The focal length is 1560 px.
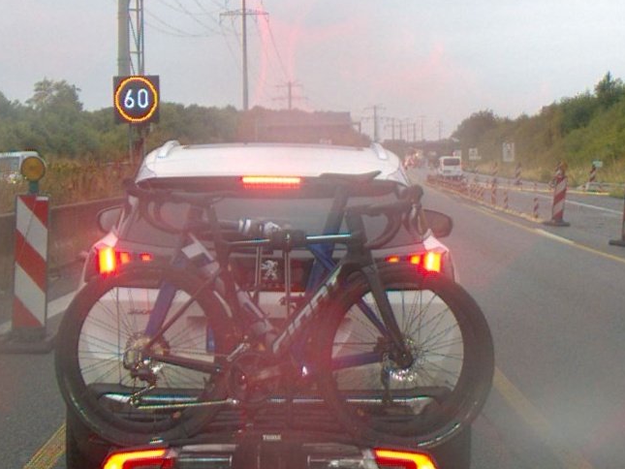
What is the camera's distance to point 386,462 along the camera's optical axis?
228 inches

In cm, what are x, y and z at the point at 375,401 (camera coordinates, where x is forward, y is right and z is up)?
(618, 25, -62)

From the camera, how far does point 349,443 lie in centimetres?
576

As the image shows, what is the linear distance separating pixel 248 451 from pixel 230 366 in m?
0.63

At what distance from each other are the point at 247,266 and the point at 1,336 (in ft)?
22.8

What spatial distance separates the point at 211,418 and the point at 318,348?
1.76 ft

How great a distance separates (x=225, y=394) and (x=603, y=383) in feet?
17.7

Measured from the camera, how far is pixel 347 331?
644cm

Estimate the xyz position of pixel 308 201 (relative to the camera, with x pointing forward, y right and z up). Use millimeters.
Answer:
(6005, -14, 124)

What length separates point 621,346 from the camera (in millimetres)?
12987

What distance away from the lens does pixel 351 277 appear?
5912mm

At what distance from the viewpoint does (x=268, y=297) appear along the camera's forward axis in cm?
634

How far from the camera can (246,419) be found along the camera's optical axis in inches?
230

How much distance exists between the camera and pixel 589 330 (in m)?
14.3

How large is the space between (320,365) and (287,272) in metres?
0.45

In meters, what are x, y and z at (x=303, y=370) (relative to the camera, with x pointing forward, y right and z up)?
(5.84, -0.03, -0.48)

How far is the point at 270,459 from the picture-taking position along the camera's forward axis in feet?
18.8
